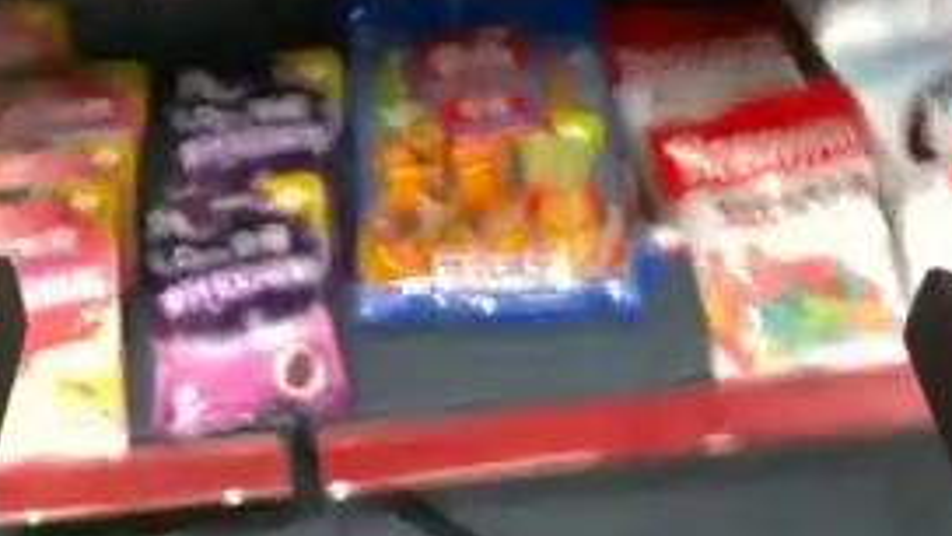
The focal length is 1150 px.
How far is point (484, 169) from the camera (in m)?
0.650
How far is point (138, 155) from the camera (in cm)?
68.7
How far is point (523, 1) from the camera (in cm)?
70.6
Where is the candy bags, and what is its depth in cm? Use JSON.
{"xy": [477, 162], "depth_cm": 65.2}
